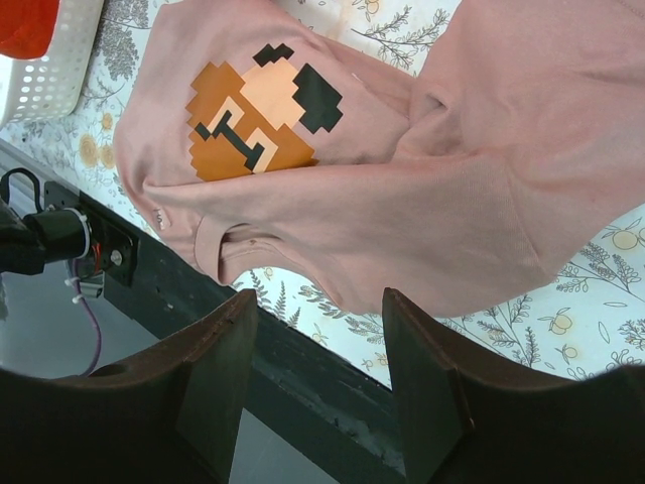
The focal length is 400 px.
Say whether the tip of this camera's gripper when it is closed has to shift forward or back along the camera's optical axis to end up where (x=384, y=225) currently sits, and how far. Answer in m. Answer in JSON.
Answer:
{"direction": "forward", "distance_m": 0.071}

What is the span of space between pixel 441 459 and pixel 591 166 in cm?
16.8

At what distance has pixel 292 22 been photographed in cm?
24.9

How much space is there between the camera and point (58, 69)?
407 mm

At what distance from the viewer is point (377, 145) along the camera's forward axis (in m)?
0.227

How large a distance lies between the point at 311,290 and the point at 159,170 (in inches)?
6.10

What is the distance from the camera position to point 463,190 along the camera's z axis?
0.615ft

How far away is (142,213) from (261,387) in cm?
20.4

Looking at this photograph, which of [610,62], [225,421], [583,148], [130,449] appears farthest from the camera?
[610,62]

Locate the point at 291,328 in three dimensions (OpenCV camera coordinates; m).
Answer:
(-0.029, 0.075, 0.365)

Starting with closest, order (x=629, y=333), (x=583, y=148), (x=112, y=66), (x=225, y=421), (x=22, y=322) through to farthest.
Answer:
1. (x=225, y=421)
2. (x=583, y=148)
3. (x=629, y=333)
4. (x=112, y=66)
5. (x=22, y=322)

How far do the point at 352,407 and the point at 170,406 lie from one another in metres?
0.307

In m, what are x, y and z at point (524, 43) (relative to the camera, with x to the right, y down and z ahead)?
(0.117, -0.117, 0.227)

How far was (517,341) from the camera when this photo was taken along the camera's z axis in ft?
0.859

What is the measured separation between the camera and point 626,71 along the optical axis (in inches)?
8.06

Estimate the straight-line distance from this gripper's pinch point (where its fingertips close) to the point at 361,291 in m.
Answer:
0.121

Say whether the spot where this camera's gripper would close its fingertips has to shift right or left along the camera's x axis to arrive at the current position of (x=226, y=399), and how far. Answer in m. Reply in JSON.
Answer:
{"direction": "left", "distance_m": 0.023}

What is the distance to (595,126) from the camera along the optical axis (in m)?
0.185

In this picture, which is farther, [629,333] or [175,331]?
[175,331]

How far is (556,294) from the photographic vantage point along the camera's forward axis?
244mm

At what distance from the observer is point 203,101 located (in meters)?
0.269

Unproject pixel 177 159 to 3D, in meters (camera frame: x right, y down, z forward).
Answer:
(-0.104, -0.062, 0.284)

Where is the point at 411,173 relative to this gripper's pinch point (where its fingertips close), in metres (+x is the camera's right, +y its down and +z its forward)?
(0.046, -0.056, 0.050)

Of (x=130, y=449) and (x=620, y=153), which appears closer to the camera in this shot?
(x=130, y=449)

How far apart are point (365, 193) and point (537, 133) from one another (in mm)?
92

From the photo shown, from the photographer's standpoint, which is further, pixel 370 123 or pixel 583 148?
pixel 370 123
